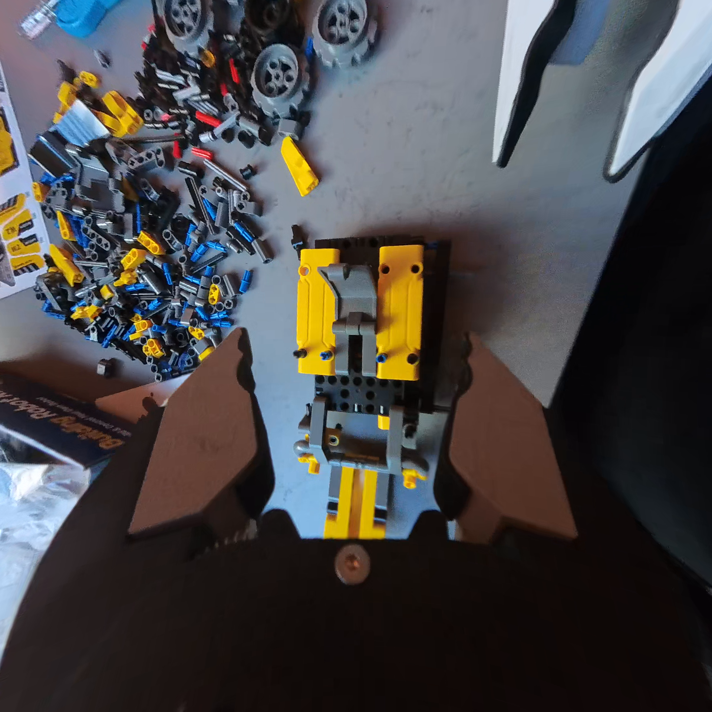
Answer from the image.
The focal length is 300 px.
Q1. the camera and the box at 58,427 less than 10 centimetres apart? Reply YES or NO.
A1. NO

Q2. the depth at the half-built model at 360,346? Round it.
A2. 17 centimetres

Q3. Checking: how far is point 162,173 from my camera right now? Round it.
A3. 23 centimetres

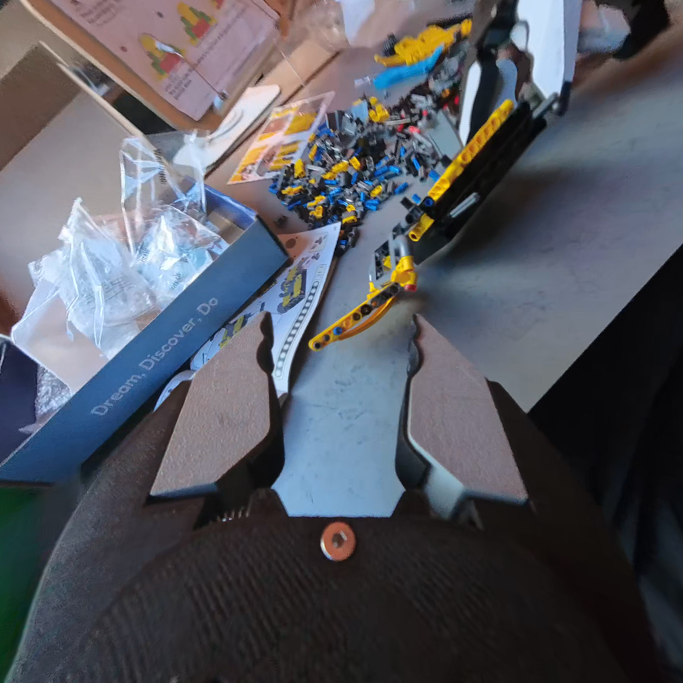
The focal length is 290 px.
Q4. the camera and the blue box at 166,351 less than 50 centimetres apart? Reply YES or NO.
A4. YES

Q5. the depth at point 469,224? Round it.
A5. 25 centimetres

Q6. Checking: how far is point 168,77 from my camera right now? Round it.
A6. 39 centimetres

